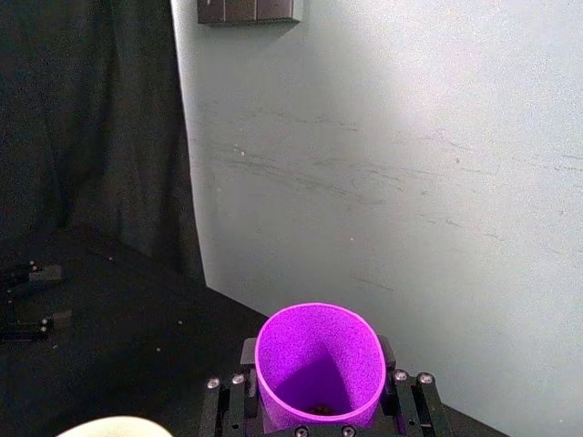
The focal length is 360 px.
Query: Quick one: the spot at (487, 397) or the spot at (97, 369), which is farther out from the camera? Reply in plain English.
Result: As for the spot at (97, 369) and the spot at (487, 397), the farther away is the spot at (487, 397).
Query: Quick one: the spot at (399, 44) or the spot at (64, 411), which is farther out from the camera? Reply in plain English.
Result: As for the spot at (64, 411) and the spot at (399, 44), the farther away is the spot at (399, 44).
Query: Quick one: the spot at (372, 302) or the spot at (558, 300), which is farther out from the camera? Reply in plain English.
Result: As for the spot at (558, 300) and the spot at (372, 302), the farther away is the spot at (372, 302).
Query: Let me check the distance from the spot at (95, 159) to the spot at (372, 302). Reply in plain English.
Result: A straight line from the spot at (95, 159) to the spot at (372, 302) would be 74.3 centimetres long.
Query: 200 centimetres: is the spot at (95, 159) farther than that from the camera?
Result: no
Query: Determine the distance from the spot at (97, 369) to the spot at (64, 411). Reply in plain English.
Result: As the crow flies, the spot at (97, 369) to the spot at (64, 411) is 6.0 centimetres.
